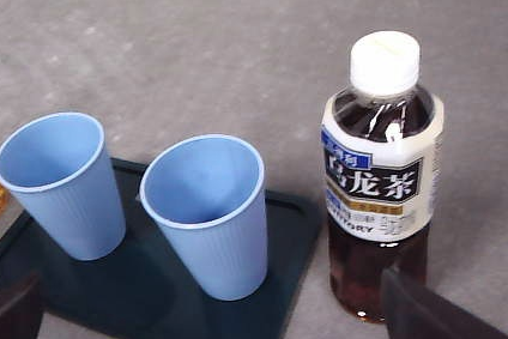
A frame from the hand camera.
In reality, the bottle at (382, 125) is six centimetres wide.
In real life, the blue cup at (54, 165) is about twelve centimetres long.
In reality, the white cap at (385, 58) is three centimetres wide.
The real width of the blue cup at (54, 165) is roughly seven centimetres.
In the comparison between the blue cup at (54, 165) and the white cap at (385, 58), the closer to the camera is the white cap.
